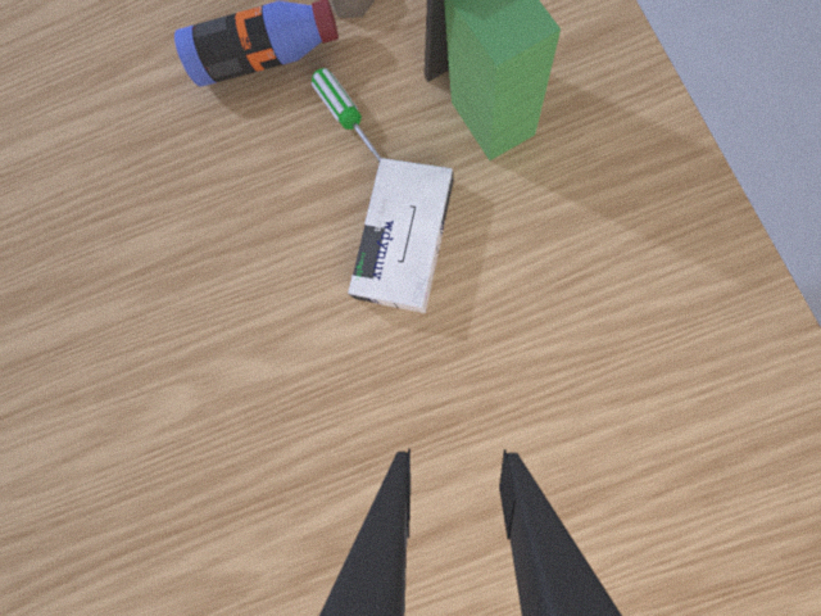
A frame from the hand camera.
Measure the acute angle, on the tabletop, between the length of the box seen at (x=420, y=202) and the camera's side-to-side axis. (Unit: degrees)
About 78°
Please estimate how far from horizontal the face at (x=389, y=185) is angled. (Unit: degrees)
About 0°
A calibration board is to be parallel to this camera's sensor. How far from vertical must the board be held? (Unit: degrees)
About 78°
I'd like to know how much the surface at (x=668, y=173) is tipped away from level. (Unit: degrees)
About 0°
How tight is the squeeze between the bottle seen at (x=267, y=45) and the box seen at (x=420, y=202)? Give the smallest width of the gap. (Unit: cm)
About 11.7 centimetres
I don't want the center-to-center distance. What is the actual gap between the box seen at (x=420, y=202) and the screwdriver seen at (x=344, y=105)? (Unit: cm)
About 0.5 centimetres
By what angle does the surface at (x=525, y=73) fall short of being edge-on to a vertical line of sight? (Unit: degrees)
About 0°
